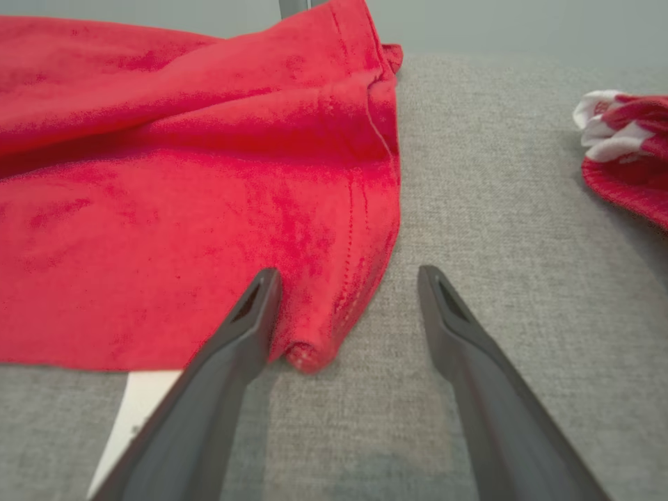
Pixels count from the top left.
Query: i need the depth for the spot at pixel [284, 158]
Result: Approx. 0.132 m.
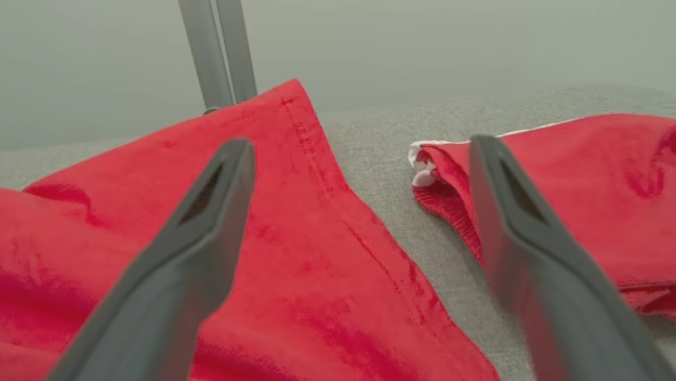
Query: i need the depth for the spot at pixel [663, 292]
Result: Approx. 0.217 m.
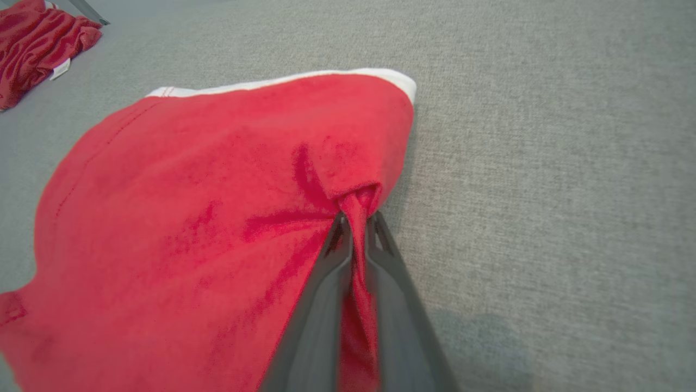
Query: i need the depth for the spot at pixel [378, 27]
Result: Approx. 0.189 m.
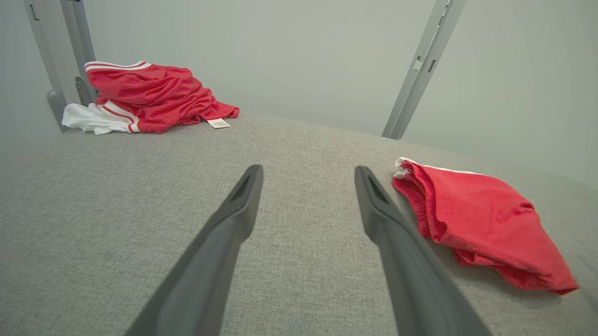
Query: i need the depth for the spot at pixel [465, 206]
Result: Approx. 0.226 m.
